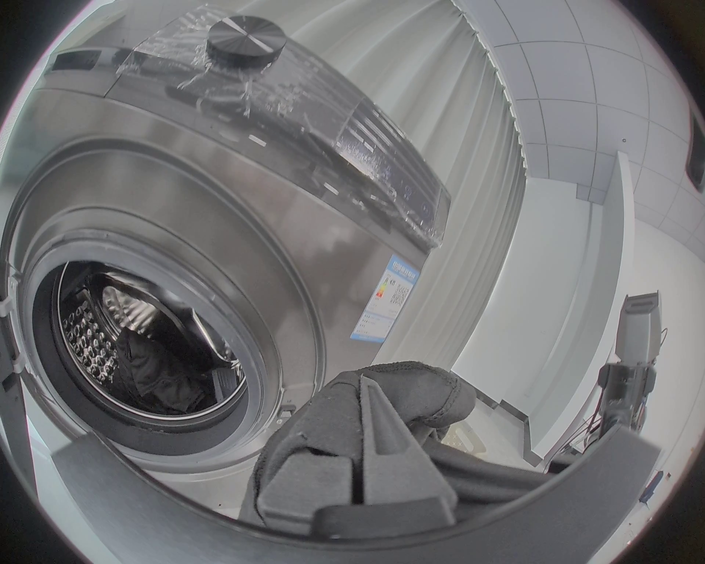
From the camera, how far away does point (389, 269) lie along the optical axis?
0.216m

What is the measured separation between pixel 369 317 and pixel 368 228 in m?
0.103

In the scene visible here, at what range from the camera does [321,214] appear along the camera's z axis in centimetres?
15.3

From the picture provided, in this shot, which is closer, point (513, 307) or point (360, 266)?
point (360, 266)

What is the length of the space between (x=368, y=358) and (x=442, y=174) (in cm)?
96.2

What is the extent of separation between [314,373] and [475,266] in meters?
1.624

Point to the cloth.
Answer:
(418, 389)

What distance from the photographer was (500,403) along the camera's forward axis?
158.8 centimetres

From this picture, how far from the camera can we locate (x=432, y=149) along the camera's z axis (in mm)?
736

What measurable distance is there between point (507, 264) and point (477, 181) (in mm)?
1495

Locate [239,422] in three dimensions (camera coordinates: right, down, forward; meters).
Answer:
(-0.151, 0.189, 0.196)

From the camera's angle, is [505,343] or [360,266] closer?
[360,266]

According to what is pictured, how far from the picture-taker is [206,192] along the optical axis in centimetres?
10.7

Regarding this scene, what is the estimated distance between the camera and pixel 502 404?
156.4cm

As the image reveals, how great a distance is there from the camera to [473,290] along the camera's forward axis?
1.564m

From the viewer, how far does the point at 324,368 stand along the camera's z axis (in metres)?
0.219

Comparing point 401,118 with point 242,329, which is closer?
point 242,329

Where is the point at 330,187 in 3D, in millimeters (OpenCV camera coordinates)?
(-18, -78, 147)
